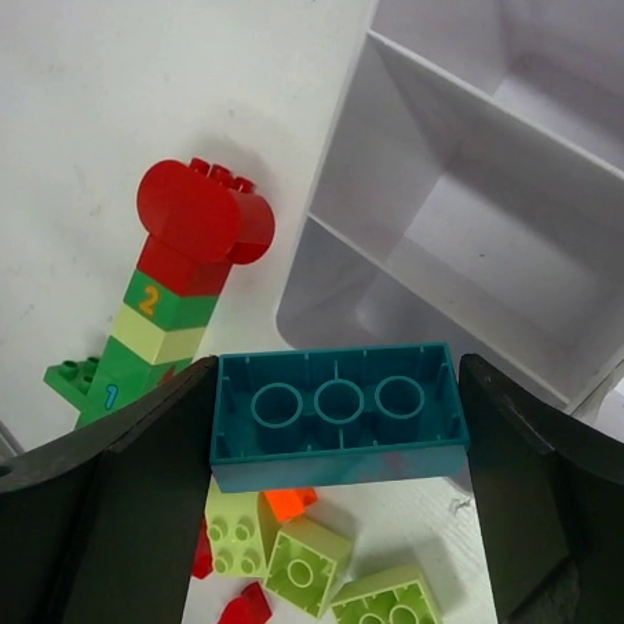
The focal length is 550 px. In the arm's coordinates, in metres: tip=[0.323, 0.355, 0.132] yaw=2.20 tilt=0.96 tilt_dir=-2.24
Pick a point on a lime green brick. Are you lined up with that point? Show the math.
Lime green brick: at (394, 595)
Spot straight below the gripper: (343, 367)
Gap right in the image ≈ -0.019 m, ignoring height (the point only appears right of the landing spot because of the viewpoint)
Gap up in the image ≈ -0.109 m
Image right, in the arm's axes = (cos(yaw), sin(yaw)) = (cos(2.20), sin(2.20)) = (-0.589, 0.808)
Image up, in the arm's axes = (-sin(yaw), cos(yaw)) = (-0.808, -0.589)
Move = gap right · image right + gap up · image up = -0.019 · (-0.589, 0.808) + (-0.109) · (-0.808, -0.589) = (0.099, 0.049) m
Goal = tip + move = (0.323, 0.355) + (0.099, 0.049) = (0.422, 0.404) m
Length of the move = √(0.099² + 0.049²) = 0.110 m
Lined up (within 0.02 m)? 0.110 ≥ 0.02, so no
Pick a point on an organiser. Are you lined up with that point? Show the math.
Organiser: at (559, 141)
Spot straight below the gripper: (343, 367)
Gap right in the image ≈ 0.057 m
Gap up in the image ≈ 0.051 m
Image right, in the arm's axes = (cos(yaw), sin(yaw)) = (cos(2.20), sin(2.20)) = (-0.589, 0.808)
Image up, in the arm's axes = (-sin(yaw), cos(yaw)) = (-0.808, -0.589)
Move = gap right · image right + gap up · image up = 0.057 · (-0.589, 0.808) + 0.051 · (-0.808, -0.589) = (-0.075, 0.016) m
Goal = tip + move = (0.323, 0.355) + (-0.075, 0.016) = (0.248, 0.371) m
Length of the move = √((-0.075)² + 0.016²) = 0.077 m
Lined up (within 0.02 m)? 0.077 ≥ 0.02, so no
